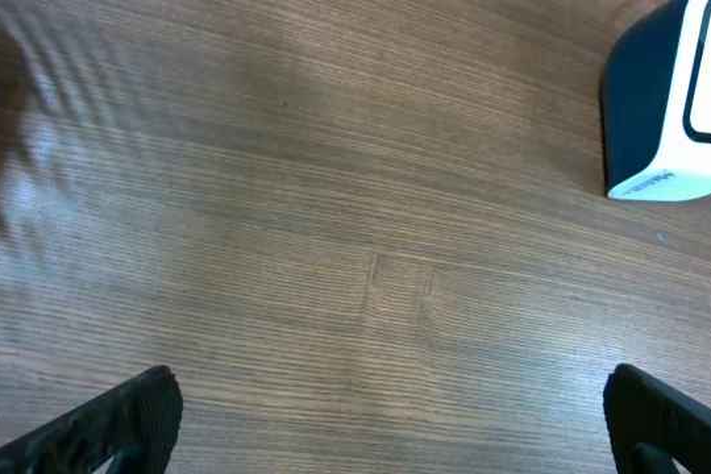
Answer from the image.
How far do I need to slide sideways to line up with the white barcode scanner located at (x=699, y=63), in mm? right by 177 millimetres
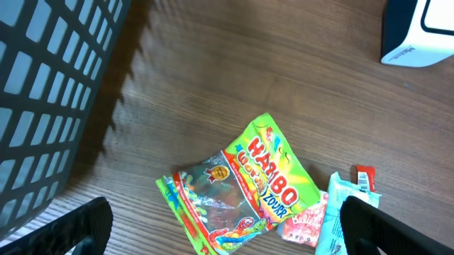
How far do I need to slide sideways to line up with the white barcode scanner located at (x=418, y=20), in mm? right by 251 millimetres
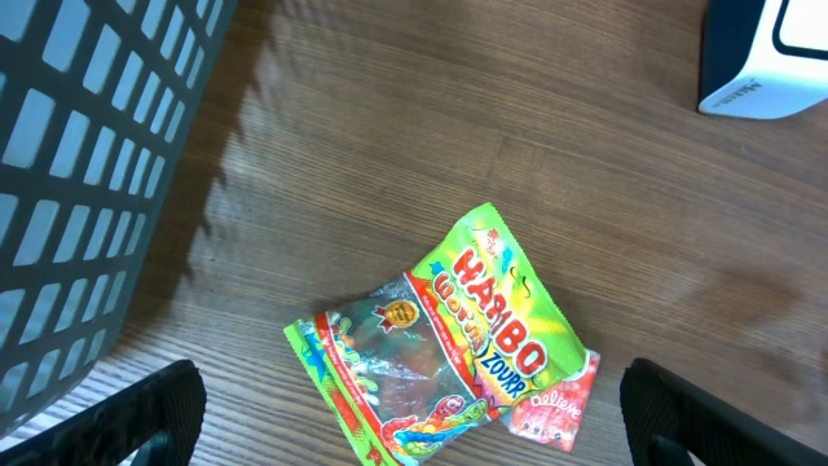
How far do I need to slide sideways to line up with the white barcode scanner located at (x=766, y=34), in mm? right by 249 millimetres
